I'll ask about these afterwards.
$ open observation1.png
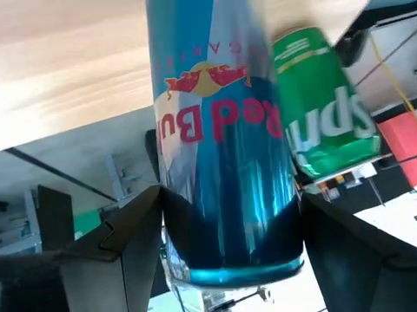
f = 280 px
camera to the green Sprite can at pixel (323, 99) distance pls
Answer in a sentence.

The depth is 20.9 centimetres.

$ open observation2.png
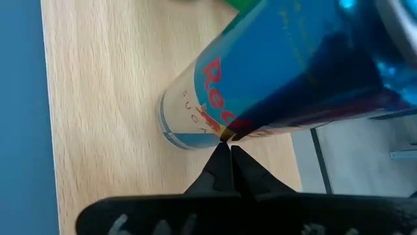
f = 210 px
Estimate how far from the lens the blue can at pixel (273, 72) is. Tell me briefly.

Somewhere near 7.2 centimetres.

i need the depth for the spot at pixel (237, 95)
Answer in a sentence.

The camera is 8.6 centimetres from the spot at pixel (237, 95).

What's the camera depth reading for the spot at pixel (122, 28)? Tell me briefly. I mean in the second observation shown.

Maybe 15.0 centimetres.

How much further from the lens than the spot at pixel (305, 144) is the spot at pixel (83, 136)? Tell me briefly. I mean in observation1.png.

by 197.1 centimetres

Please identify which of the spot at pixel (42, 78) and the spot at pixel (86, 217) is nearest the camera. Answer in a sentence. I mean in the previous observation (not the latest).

The spot at pixel (42, 78) is nearer the lens.

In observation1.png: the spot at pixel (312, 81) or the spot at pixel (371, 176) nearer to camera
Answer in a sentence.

That's the spot at pixel (312, 81).

